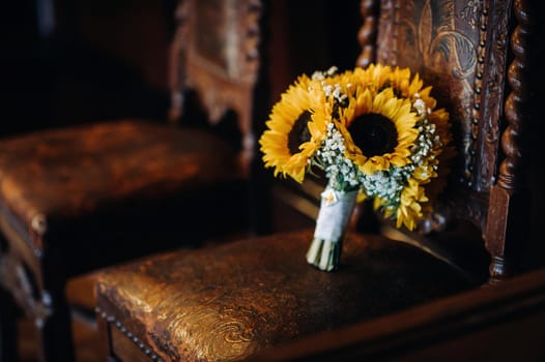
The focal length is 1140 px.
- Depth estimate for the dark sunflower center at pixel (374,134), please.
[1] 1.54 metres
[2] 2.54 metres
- 1
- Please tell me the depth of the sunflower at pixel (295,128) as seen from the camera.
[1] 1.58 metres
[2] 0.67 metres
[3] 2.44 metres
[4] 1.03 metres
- 1
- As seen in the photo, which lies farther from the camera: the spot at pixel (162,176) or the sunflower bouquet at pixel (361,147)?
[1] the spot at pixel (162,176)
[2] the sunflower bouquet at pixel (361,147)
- 1
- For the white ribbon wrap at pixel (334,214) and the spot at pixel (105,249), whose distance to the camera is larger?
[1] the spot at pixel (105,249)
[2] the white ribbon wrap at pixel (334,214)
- 1
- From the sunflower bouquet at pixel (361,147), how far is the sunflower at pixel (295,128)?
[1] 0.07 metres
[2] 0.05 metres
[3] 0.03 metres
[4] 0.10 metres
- 4
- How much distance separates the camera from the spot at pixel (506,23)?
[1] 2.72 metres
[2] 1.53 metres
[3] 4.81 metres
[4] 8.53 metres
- 2
